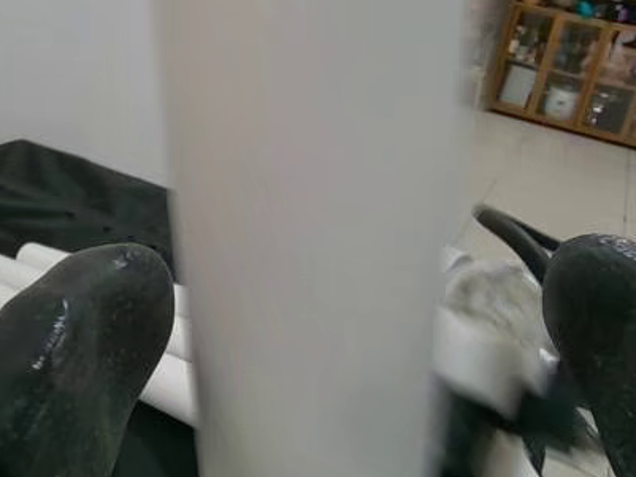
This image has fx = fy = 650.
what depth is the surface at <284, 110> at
around 0.075 meters

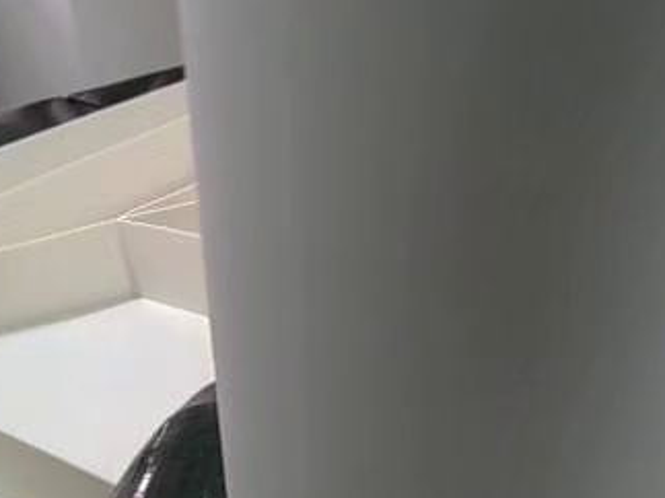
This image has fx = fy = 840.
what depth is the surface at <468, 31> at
around 0.044 meters

